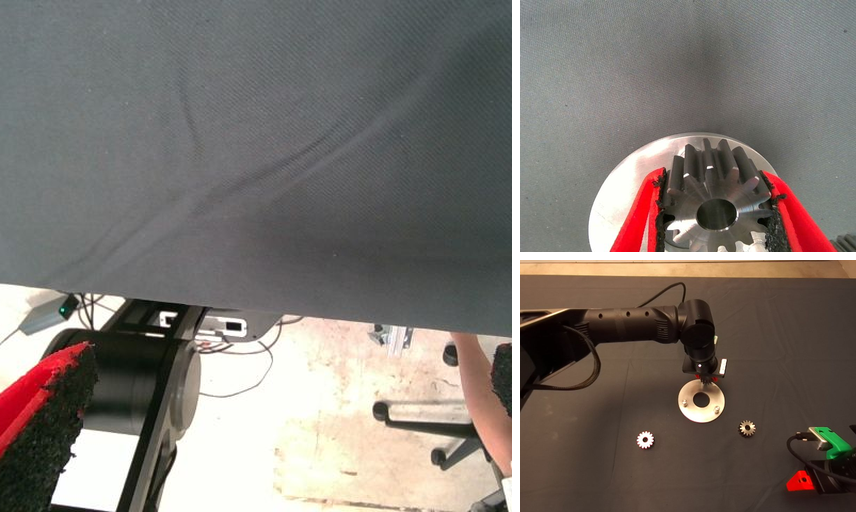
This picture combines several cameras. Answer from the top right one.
- Need depth of pixel column 777, row 154 from the camera. (in meters) Round it.
- about 0.13 metres
- Taking depth into account, what's the distance between pixel column 777, row 154 and pixel column 526, row 87 (meters)? Round it.
- about 0.15 metres
- Please compute the straight-line distance between pixel column 838, row 49 and pixel column 614, row 211. (in meters) Round it.
- about 0.16 metres
- Which one is deeper in the image, pixel column 526, row 87 or pixel column 607, row 174?
- pixel column 607, row 174
- I wonder if pixel column 708, row 241 is further away from the camera than pixel column 614, row 211.
- no
- the depth at pixel column 838, row 49 (meters)? Round it.
- about 0.12 metres
- Length of the straight line joining pixel column 706, row 79 and pixel column 607, row 174 (meters)? Round it.
- about 0.08 metres
